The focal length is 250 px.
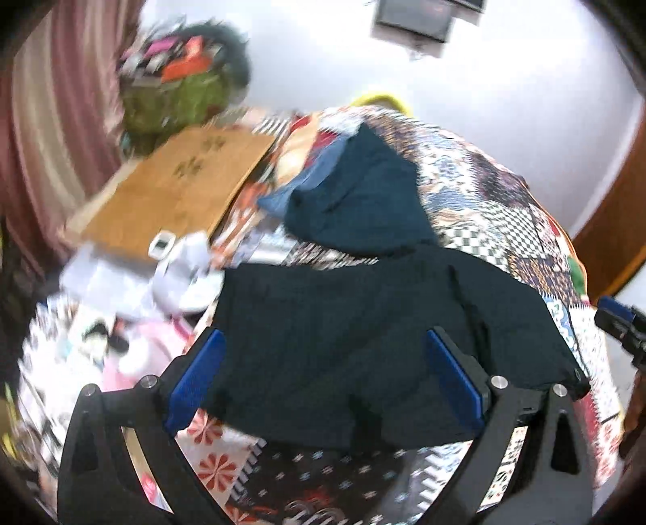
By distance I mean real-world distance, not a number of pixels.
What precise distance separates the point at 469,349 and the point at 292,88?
5.119 ft

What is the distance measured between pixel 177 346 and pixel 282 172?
0.399 meters

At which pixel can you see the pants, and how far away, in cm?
(363, 323), 23.7 cm

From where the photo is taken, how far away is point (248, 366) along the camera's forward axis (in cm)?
20.6

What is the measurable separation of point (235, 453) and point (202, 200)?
1.416ft

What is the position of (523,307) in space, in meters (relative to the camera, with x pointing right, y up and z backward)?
(0.241, -0.056, -0.227)

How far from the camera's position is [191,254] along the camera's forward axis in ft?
1.132

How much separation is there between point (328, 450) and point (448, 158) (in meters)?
0.753

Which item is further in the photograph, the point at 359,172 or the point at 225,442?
the point at 359,172

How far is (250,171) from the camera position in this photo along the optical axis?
523mm

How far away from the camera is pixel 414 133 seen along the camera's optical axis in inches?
25.38

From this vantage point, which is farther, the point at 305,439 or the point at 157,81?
the point at 157,81

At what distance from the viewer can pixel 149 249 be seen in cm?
33.8

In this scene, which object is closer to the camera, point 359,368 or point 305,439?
point 305,439

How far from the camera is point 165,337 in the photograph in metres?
0.324

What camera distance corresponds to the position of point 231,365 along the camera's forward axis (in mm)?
207

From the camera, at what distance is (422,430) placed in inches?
5.66

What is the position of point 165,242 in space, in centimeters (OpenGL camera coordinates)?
(-26.2, 3.1, -34.9)

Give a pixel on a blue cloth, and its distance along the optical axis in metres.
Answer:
[306,186], 0.421 metres

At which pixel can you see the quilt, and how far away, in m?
[484, 189], 0.594 m
